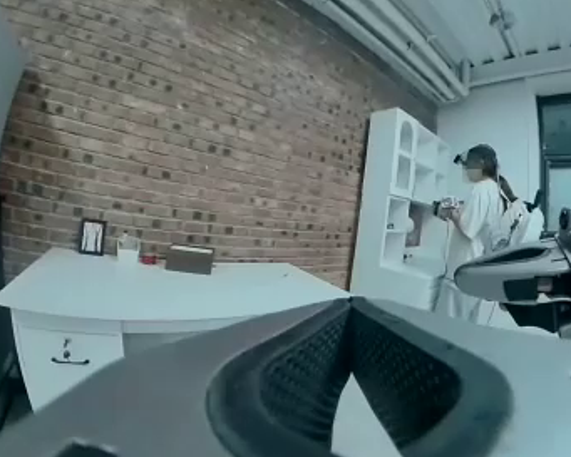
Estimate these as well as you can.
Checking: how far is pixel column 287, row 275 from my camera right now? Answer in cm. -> 129.4 centimetres
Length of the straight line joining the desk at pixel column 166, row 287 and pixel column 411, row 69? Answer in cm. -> 235.5 centimetres
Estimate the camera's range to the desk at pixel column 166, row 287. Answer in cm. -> 91.3 centimetres
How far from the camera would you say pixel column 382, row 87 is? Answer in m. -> 1.805 metres
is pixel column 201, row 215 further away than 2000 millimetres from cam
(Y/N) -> N
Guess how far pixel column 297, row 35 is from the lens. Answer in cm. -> 134.0 centimetres
